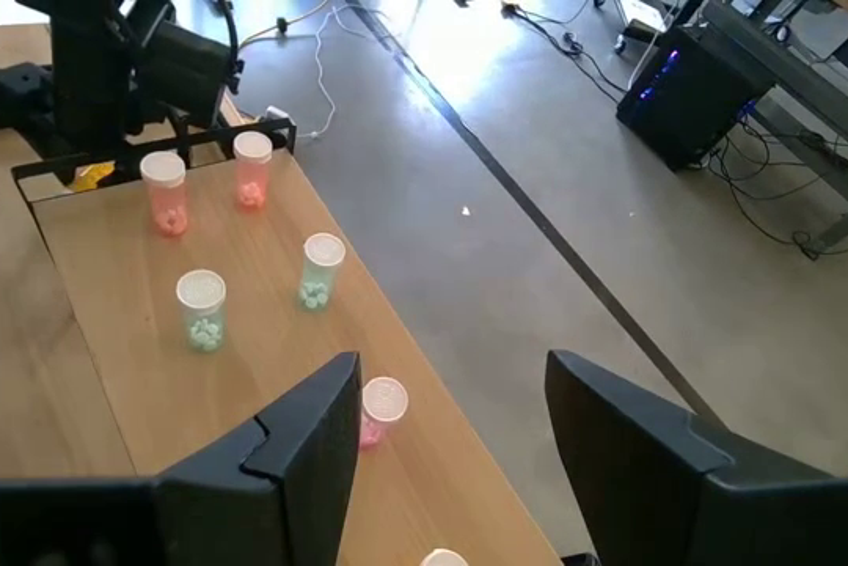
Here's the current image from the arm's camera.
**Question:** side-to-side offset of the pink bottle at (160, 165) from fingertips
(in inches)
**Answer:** For the pink bottle at (160, 165): 7.0in to the left.

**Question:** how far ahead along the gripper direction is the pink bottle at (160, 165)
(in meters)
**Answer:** 0.241m in the pointing direction.

